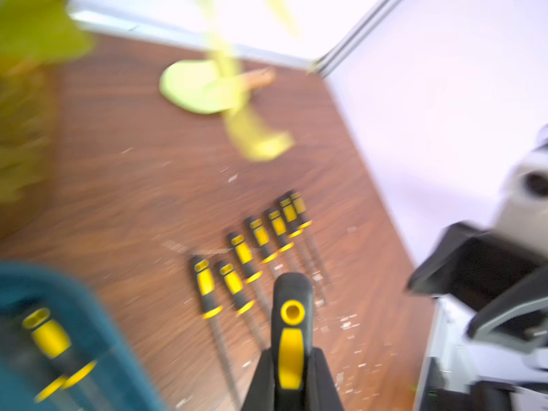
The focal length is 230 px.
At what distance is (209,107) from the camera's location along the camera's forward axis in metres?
0.346

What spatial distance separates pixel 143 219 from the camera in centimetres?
24.3

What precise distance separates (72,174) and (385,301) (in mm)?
535

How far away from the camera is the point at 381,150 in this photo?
65.0 cm

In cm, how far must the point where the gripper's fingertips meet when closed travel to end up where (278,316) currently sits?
2.5

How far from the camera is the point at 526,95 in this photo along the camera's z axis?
462mm

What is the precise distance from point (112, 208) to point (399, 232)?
2.178 ft

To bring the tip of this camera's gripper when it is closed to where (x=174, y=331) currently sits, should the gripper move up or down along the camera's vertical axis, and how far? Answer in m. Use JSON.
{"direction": "down", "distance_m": 0.058}

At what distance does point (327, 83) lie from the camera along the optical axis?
0.690 metres

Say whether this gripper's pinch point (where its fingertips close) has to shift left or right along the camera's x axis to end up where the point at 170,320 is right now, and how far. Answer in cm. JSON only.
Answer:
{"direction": "left", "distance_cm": 10.5}

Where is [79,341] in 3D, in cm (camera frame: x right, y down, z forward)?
(-14.8, 9.7, 17.6)

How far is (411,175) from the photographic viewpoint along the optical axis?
2.007 ft

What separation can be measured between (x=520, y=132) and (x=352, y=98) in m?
0.380

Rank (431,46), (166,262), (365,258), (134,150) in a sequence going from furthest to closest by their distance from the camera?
(431,46) > (365,258) > (134,150) > (166,262)

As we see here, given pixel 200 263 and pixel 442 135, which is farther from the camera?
pixel 442 135

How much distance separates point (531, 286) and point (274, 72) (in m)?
0.511

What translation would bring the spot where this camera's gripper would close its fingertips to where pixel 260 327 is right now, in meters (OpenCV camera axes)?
(-0.020, 0.084, 0.183)

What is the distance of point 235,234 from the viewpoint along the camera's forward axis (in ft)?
0.959

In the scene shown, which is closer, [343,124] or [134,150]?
[134,150]

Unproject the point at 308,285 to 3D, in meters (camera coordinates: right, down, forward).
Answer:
(0.013, 0.027, 0.081)

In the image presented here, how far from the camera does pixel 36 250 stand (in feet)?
0.615

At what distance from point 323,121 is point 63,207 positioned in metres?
0.520

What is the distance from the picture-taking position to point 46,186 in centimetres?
20.6

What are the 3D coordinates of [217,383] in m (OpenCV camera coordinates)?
(-0.057, 0.170, 0.226)

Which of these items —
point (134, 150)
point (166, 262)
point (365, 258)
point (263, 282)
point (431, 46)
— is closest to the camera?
point (166, 262)

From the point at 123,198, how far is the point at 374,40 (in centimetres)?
69.3

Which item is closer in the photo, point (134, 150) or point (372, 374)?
point (134, 150)
